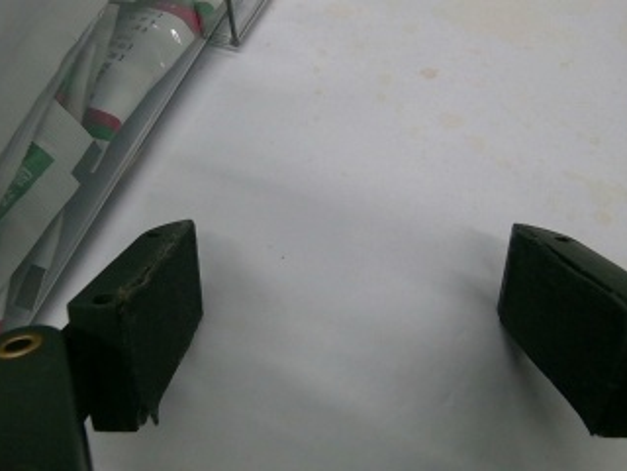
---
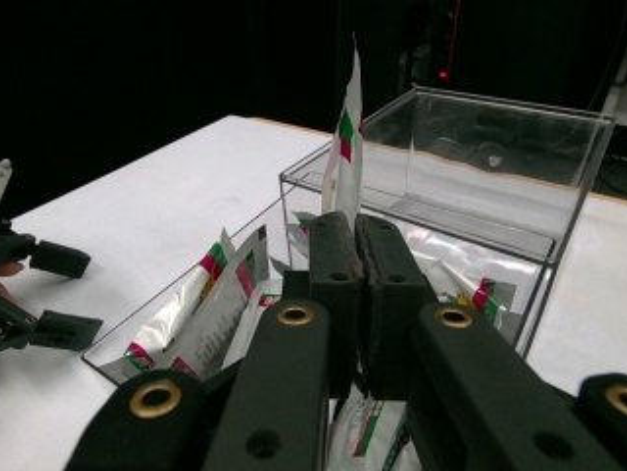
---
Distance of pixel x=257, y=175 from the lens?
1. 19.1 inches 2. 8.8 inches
1. 19.1 inches
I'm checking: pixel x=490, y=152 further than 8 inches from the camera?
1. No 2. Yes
2. Yes
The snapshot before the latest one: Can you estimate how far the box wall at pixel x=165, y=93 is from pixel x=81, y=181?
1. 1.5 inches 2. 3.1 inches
1. 1.5 inches
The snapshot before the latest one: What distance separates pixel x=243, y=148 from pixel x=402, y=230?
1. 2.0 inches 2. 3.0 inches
1. 2.0 inches
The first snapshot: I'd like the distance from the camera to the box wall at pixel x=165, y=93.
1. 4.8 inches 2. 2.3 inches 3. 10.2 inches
1. 4.8 inches
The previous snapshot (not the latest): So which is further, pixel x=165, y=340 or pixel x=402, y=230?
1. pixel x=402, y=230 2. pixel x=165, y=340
1. pixel x=402, y=230
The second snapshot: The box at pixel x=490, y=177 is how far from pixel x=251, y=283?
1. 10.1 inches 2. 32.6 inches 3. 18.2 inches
1. 10.1 inches
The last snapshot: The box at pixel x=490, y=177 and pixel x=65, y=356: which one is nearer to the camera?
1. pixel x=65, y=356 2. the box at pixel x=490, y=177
1. pixel x=65, y=356
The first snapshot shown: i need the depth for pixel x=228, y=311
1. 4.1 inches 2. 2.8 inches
1. 4.1 inches
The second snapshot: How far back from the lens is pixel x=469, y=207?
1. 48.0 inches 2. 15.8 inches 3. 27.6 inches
2. 15.8 inches
